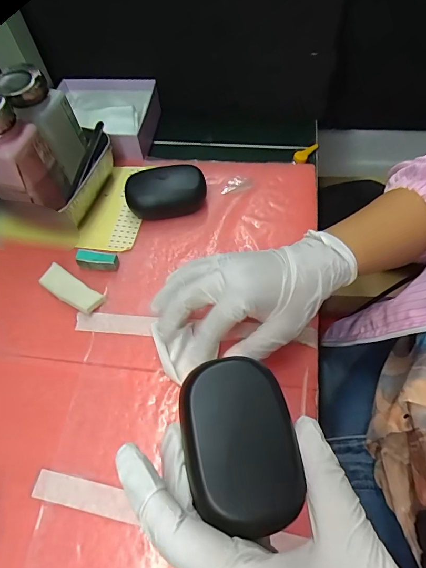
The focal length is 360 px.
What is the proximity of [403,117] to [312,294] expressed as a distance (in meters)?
0.687

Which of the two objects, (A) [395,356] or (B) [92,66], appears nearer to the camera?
(A) [395,356]

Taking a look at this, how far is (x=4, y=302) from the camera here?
1.160 feet

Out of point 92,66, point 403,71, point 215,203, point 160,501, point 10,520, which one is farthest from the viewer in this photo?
point 403,71

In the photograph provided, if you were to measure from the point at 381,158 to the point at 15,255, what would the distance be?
35.33 inches

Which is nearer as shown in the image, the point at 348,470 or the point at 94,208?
the point at 348,470

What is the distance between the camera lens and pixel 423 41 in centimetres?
60.3

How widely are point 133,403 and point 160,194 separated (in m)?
0.208

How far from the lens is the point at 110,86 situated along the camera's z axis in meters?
0.471

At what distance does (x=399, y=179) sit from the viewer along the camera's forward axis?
35.1 centimetres

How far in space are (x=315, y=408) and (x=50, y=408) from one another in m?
0.220

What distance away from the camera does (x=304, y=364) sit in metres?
0.310

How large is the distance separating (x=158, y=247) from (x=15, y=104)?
0.178 m

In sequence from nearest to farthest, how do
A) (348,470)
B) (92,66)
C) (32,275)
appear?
(348,470), (32,275), (92,66)

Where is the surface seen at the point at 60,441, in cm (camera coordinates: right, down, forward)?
(-12.3, 12.7, 28.4)

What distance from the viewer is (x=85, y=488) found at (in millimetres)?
265

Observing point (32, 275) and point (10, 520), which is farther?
point (32, 275)

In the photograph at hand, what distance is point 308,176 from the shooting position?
0.428 m

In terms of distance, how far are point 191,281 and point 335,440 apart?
0.649 feet

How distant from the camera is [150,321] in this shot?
332mm

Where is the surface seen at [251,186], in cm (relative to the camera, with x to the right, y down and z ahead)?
(4.3, -11.1, 41.6)

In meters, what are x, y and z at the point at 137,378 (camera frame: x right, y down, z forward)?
(-0.065, 0.081, 0.307)

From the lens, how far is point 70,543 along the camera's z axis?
24.9cm
